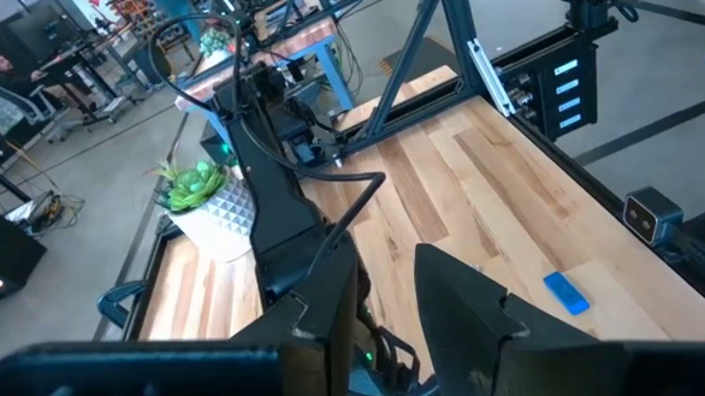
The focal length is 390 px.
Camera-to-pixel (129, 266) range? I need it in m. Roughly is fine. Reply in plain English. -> The estimated depth of pixel (129, 266) from the camera is 2.6 m.
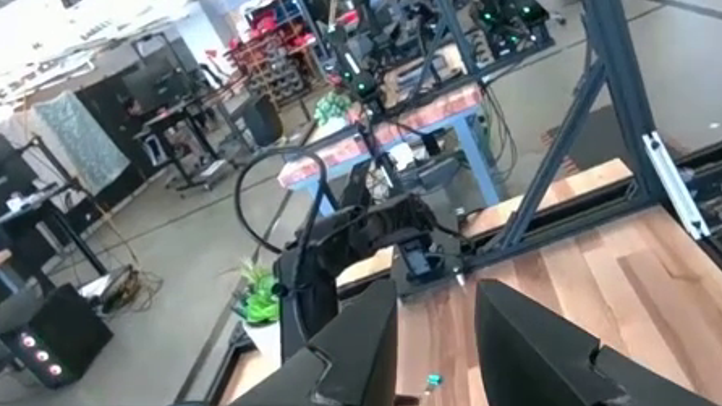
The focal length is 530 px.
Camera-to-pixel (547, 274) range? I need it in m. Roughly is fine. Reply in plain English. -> The estimated depth of pixel (547, 274) from the camera is 0.7 m.
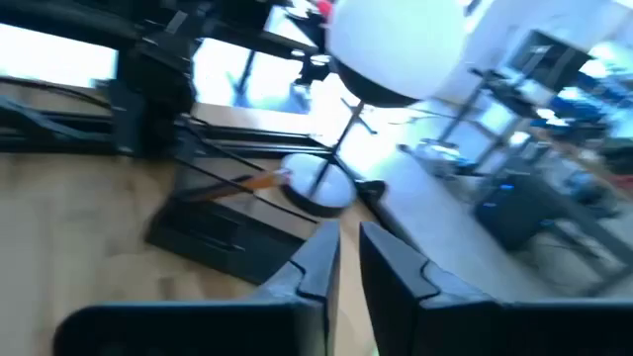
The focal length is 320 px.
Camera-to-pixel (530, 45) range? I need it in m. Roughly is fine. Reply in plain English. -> The estimated depth of pixel (530, 45) from the camera is 2.9 m.
